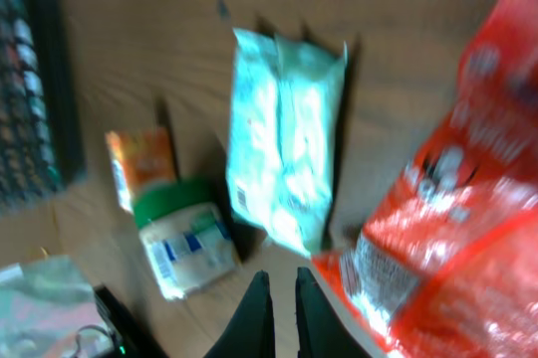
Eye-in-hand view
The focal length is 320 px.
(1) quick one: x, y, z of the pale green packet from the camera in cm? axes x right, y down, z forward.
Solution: (0.7, -5.5, 17.3)
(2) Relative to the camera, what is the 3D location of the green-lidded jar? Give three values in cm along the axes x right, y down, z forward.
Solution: (-6.7, 4.4, 23.8)
